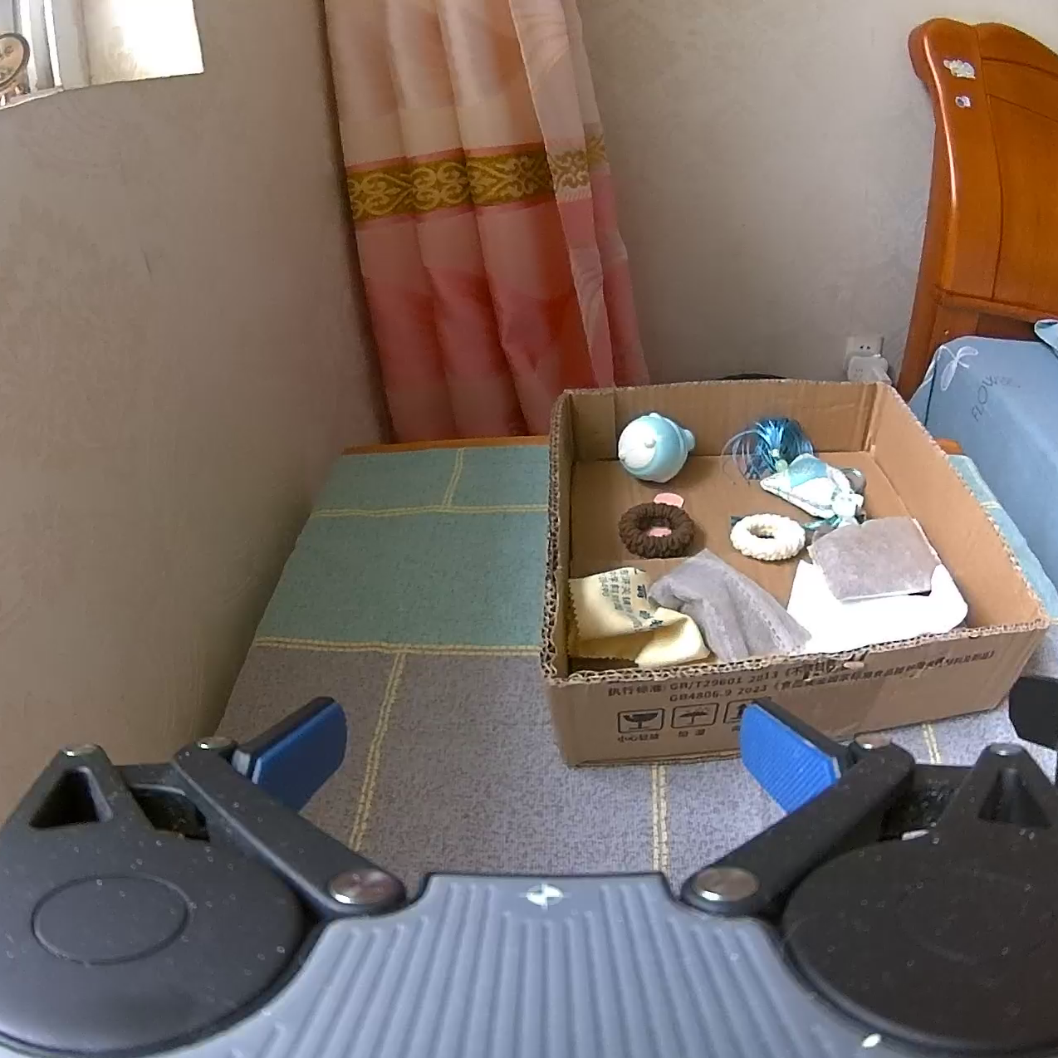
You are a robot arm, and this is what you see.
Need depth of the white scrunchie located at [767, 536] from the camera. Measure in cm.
~37.9 cm
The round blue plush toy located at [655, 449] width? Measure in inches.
~1.9 in
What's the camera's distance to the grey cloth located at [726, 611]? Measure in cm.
~30.7 cm
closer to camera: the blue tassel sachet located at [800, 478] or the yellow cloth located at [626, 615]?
The yellow cloth
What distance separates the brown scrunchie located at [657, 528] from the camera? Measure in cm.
~39.7 cm
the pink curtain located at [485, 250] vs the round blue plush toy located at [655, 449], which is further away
The pink curtain
